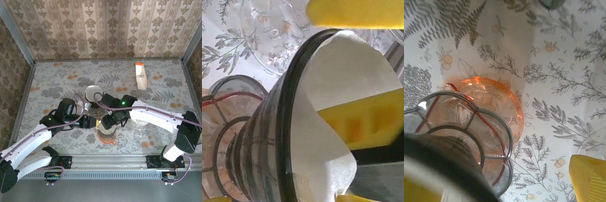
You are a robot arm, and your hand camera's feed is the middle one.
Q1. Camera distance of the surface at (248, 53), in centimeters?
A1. approx. 31.0 centimeters

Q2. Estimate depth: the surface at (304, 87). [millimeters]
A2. approx. 100 millimeters

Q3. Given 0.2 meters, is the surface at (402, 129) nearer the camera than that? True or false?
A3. true

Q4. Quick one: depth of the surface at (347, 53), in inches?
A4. approx. 5.4 inches

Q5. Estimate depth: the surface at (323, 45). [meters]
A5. approx. 0.116 meters

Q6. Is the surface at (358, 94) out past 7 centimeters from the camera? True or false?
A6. true

